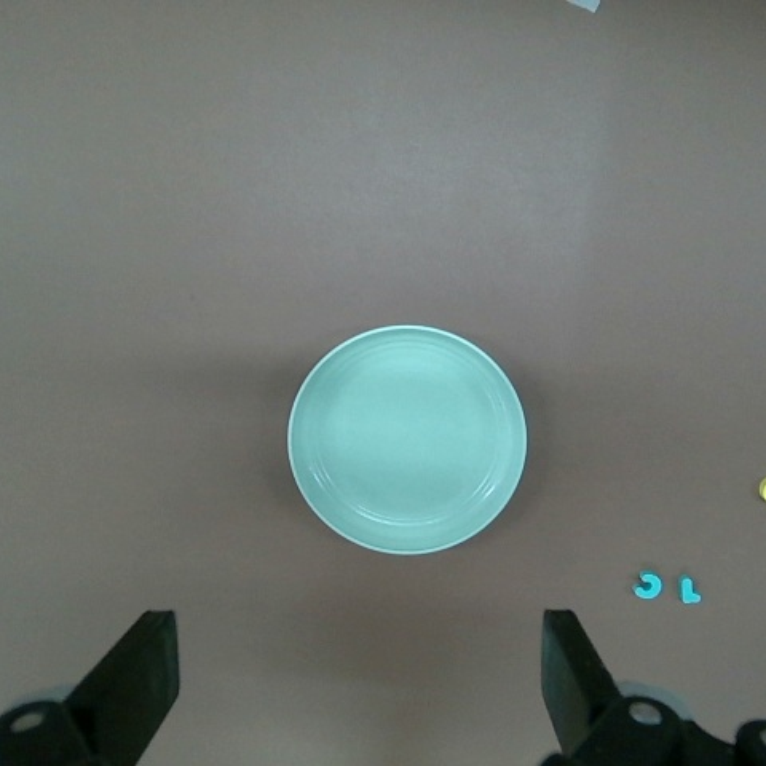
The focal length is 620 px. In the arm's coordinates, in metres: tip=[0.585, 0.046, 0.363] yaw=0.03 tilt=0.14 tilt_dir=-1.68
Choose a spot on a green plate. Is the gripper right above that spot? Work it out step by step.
Green plate: at (409, 461)
Where the gripper would land: (396, 365)
Gap right in the picture ≈ 0.008 m
Gap up in the picture ≈ -0.084 m
Picture right, in the arm's axes = (cos(yaw), sin(yaw)) = (cos(0.03), sin(0.03)) = (1.000, 0.030)
Picture up, in the arm's axes = (-sin(yaw), cos(yaw)) = (-0.030, 1.000)
Move = gap right · picture right + gap up · picture up = 0.008 · (1.000, 0.030) + (-0.084) · (-0.030, 1.000) = (0.011, -0.084) m
New position = tip + move = (0.585, 0.046) + (0.011, -0.084) = (0.596, -0.038) m
Length of the move = √(0.011² + (-0.084)²) = 0.085 m
Lined up (within 0.02 m)? 0.085 ≥ 0.02, so no
